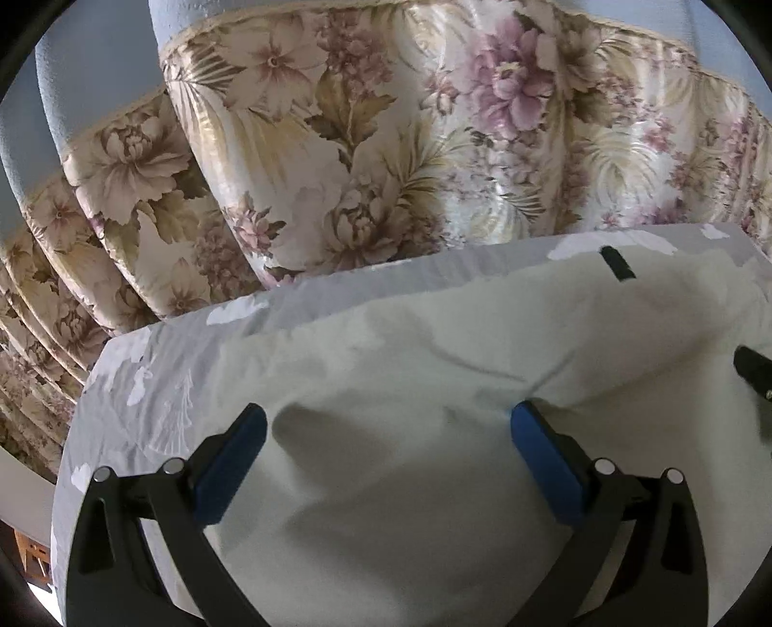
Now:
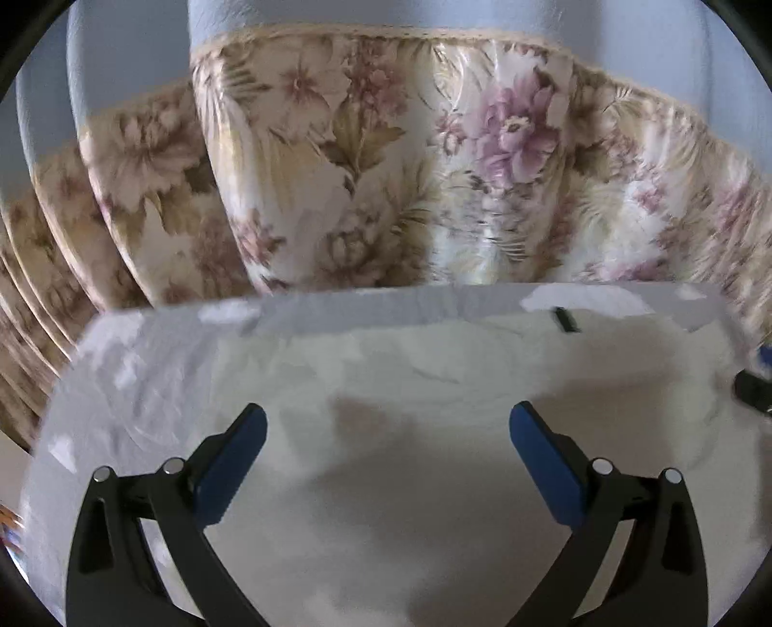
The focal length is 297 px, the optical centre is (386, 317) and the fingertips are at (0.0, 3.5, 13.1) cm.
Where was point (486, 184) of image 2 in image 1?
[488, 137]
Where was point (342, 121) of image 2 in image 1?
[326, 93]
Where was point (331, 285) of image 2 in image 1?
[341, 266]
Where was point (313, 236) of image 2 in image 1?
[313, 215]
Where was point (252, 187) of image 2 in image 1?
[239, 171]
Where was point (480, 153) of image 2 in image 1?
[476, 106]
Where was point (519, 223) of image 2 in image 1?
[530, 174]
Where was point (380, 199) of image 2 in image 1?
[380, 171]
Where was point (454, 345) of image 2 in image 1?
[483, 306]
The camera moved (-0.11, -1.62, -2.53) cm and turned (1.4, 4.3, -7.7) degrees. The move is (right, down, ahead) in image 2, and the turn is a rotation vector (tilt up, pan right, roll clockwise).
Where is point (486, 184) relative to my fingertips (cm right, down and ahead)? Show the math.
Match in image 1: (488, 137)
Lens distortion: too large to triangulate
Depth ≈ 27.4 cm
Right of the camera ≈ 10.3 cm
Down from the camera ≈ -13.9 cm
From the fingertips = (right, down, depth) − fingertips = (10.3, -13.9, 27.4) − (0.0, 3.5, 13.1) = (10.3, -17.4, 14.3) cm
Between the fingers? no
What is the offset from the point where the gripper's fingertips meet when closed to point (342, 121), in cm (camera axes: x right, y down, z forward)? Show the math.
Match in image 1: (326, 93)
Lens distortion: too large to triangulate
Depth ≈ 22.5 cm
Right of the camera ≈ -4.1 cm
Down from the camera ≈ -17.8 cm
From the fingertips = (right, down, depth) − fingertips = (-4.1, -17.8, 22.5) − (0.0, 3.5, 13.1) = (-4.1, -21.3, 9.4) cm
Between the fingers? no
